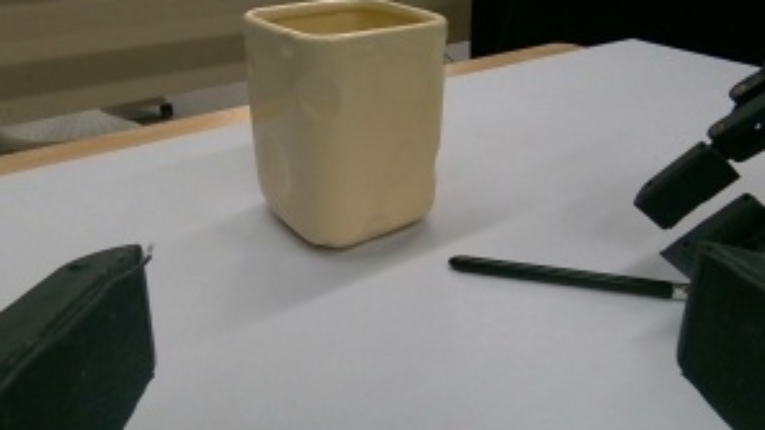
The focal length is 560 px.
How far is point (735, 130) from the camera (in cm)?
24.2
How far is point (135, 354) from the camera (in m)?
0.085
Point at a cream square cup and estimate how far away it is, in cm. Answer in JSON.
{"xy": [343, 52], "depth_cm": 23.2}
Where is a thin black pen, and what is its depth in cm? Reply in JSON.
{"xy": [539, 274], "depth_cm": 26.5}
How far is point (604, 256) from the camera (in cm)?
28.4
